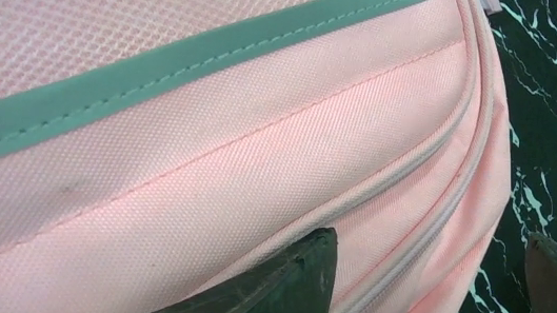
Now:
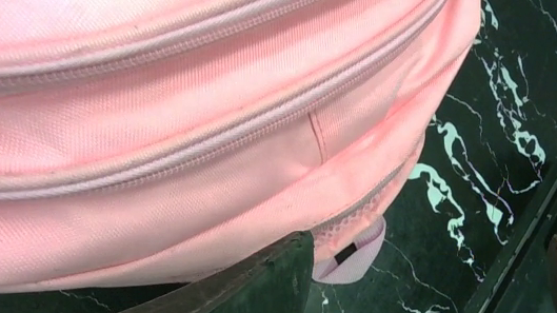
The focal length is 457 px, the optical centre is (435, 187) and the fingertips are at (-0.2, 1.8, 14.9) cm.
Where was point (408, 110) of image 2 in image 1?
[432, 303]
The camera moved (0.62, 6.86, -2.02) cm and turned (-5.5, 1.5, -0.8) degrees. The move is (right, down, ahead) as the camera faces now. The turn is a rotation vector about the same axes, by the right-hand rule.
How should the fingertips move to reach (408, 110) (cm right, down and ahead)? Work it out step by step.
Match in image 1: (432, 303)
Lens distortion: small
With the camera's turn undone = (432, 303) rotated by (5.5, -1.5, 0.8) degrees = (419, 257)
Disparity in y = 257 - 110 = 147 px
Pixels from centre = 257 - 187 = 70 px
Depth = (focal length * move down - pixels from centre * move ahead) / disparity = (457 * 6.86 - 70 * (-2.02)) / 147 = (3135.02 - (-141.4)) / 147 = 3276.42 / 147 = 22.3 cm
Right of the camera = (x - centre x) * depth / focal length = (408 - 435) * 22.3 / 457 = -1.3 cm
Down from the camera = (y - centre y) * depth / focal length = (110 - 187) * 22.3 / 457 = -3.8 cm
From the fingertips = (right, down, depth) - fingertips = (-1.3, -3.8, 22.3) - (-0.2, 1.8, 14.9) = (-1.1, -5.6, 7.4) cm
Between the fingers? no
